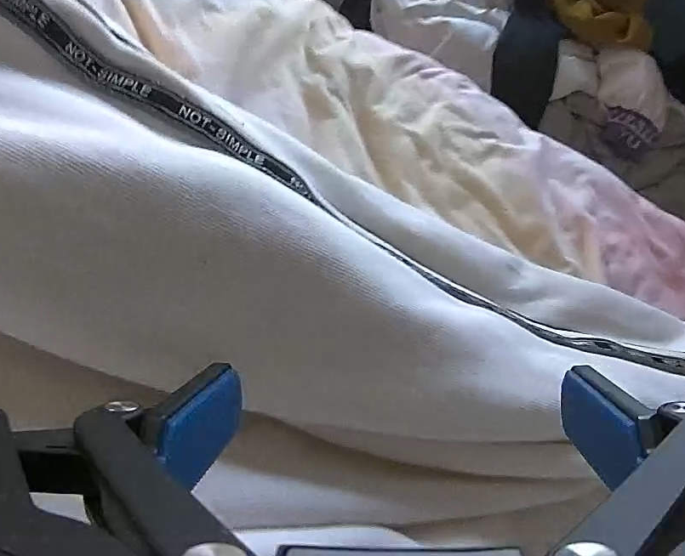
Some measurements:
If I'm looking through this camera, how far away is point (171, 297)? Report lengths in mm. It's roughly 195 millimetres from the lens.
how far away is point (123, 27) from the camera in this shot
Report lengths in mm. About 323 millimetres from the camera.
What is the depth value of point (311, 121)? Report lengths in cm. 38 centimetres.
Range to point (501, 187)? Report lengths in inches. Around 18 inches.
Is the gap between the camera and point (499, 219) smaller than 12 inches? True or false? false
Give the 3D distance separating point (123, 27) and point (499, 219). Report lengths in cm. 28 centimetres
